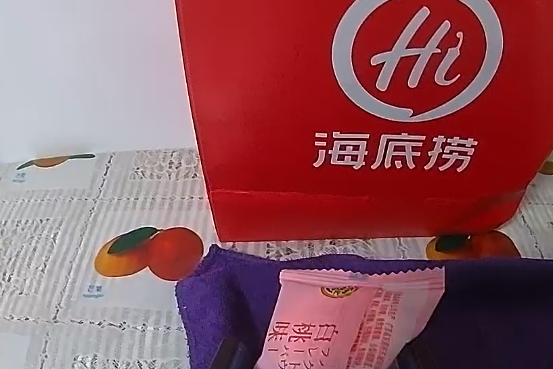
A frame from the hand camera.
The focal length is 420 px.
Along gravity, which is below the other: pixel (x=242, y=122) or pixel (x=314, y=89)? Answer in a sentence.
The one that's lower is pixel (x=242, y=122).
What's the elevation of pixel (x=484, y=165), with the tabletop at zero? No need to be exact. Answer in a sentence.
Measured up from the tabletop, pixel (x=484, y=165) is at 0.08 meters.
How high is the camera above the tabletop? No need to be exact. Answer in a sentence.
The lens's height over the tabletop is 0.23 meters.
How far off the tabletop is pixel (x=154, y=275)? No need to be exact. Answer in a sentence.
Relative to the tabletop, the height of pixel (x=154, y=275) is 0.00 meters.
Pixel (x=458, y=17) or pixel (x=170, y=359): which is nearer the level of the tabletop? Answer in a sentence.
The one that's lower is pixel (x=170, y=359).
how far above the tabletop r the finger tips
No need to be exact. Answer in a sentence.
The fingertips are 0.11 meters off the tabletop.
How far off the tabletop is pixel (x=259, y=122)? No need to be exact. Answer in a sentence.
Pixel (x=259, y=122) is 0.11 meters above the tabletop.
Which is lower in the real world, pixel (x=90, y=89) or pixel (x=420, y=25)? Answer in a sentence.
The one that's lower is pixel (x=90, y=89).
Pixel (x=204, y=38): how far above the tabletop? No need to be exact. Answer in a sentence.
Measured up from the tabletop, pixel (x=204, y=38) is at 0.16 meters.
